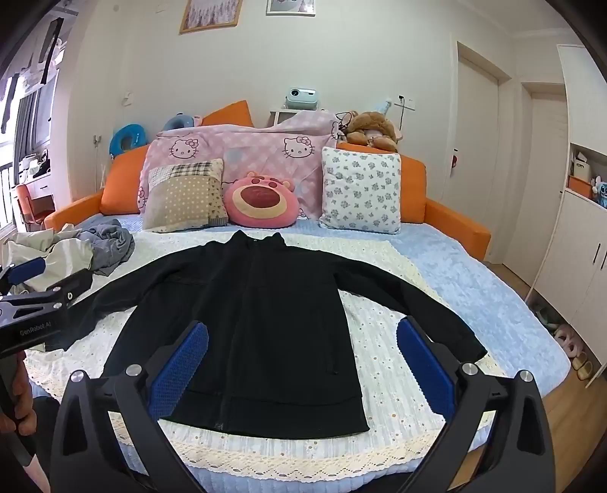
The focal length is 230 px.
(1) Depth-wise, point (301, 80) or point (478, 241): which comes first?
(A) point (301, 80)
(B) point (478, 241)
Solution: (B)
(2) Depth-wise, point (161, 91) or point (329, 434): which comes first?
(A) point (161, 91)
(B) point (329, 434)
Solution: (B)
(3) Estimate how far point (310, 152) lies from point (161, 91) in the physical scene.
(A) 174 cm
(B) 119 cm
(C) 253 cm
Solution: (B)
